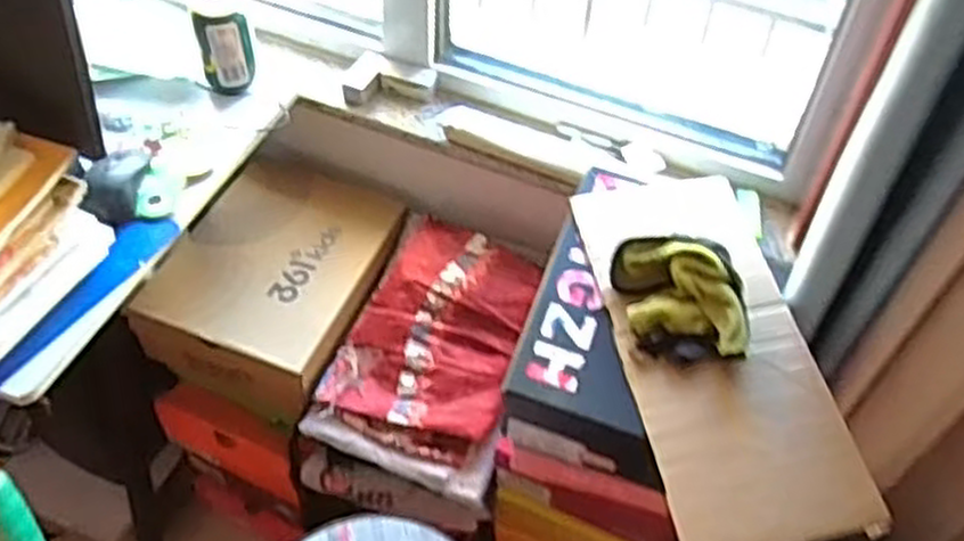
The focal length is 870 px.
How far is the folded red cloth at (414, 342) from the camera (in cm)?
112.7
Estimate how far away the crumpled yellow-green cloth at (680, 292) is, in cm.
85.7
